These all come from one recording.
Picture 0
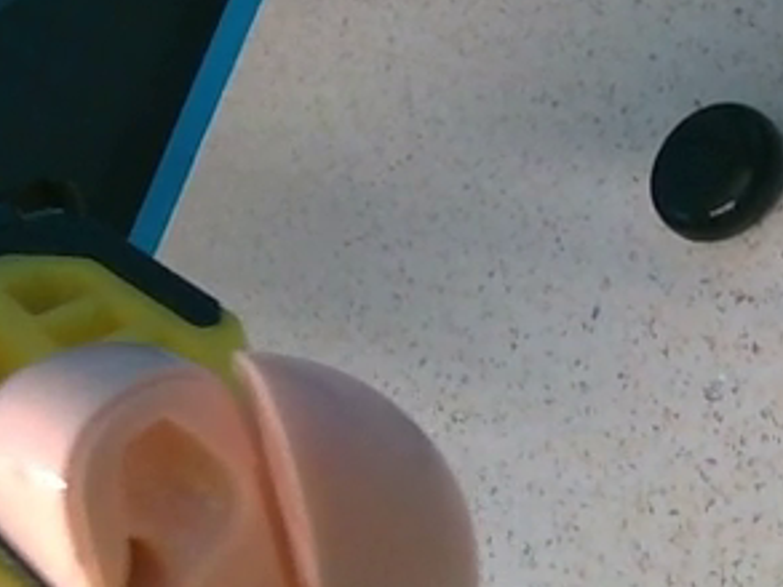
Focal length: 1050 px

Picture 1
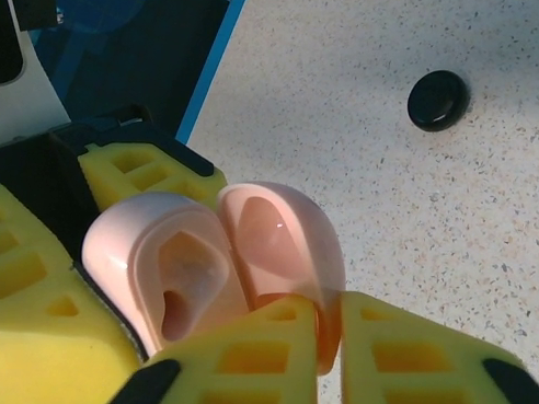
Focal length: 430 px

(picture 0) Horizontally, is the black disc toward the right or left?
right
